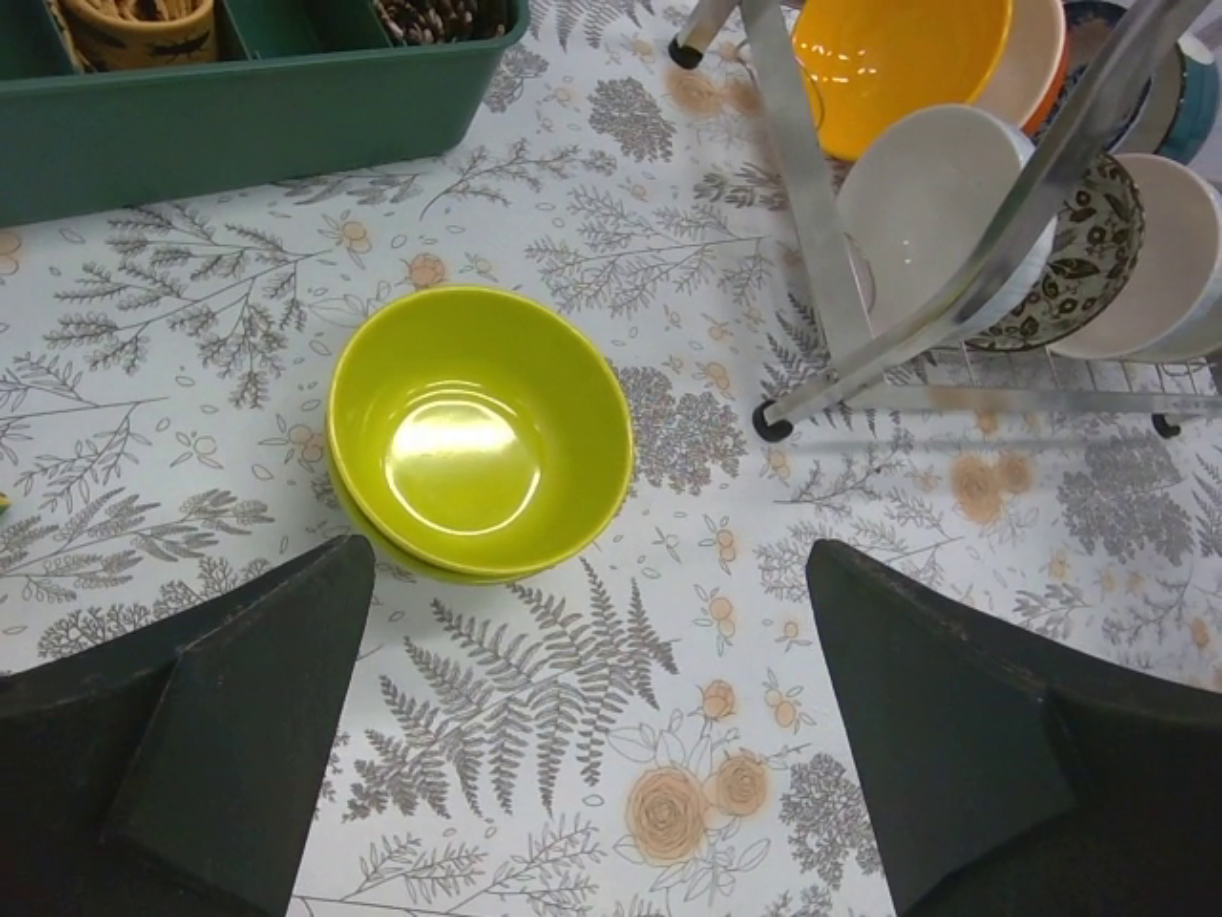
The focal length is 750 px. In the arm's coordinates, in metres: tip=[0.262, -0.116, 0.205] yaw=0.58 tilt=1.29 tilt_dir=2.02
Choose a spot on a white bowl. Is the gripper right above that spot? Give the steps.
White bowl: at (1165, 319)
Where the gripper would land: (408, 662)
Offset right in the picture ≈ 0.373 m
Offset up in the picture ≈ 0.192 m
Picture right, in the arm's axes = (cos(yaw), sin(yaw)) = (cos(0.58), sin(0.58)) = (0.836, 0.548)
Picture up, in the arm's axes = (-sin(yaw), cos(yaw)) = (-0.548, 0.836)
Move = offset right · picture right + offset up · picture up = 0.373 · (0.836, 0.548) + 0.192 · (-0.548, 0.836) = (0.207, 0.365) m
Goal = tip + move = (0.262, -0.116) + (0.207, 0.365) = (0.469, 0.249) m
Distance to move = √(0.207² + 0.365²) = 0.420 m
Lined up (within 0.02 m)? 0.420 ≥ 0.02, so no
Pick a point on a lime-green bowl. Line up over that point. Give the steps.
Lime-green bowl: at (482, 428)
Where the gripper would land: (408, 662)
Offset right in the picture ≈ 0.015 m
Offset up in the picture ≈ 0.092 m
Picture right, in the arm's axes = (cos(yaw), sin(yaw)) = (cos(0.58), sin(0.58)) = (0.836, 0.548)
Picture up, in the arm's axes = (-sin(yaw), cos(yaw)) = (-0.548, 0.836)
Move = offset right · picture right + offset up · picture up = 0.015 · (0.836, 0.548) + 0.092 · (-0.548, 0.836) = (-0.038, 0.085) m
Goal = tip + move = (0.262, -0.116) + (-0.038, 0.085) = (0.224, -0.031) m
Distance to move = √((-0.038)² + 0.085²) = 0.093 m
Lined up to begin with (within 0.02 m)? 0.093 ≥ 0.02, so no
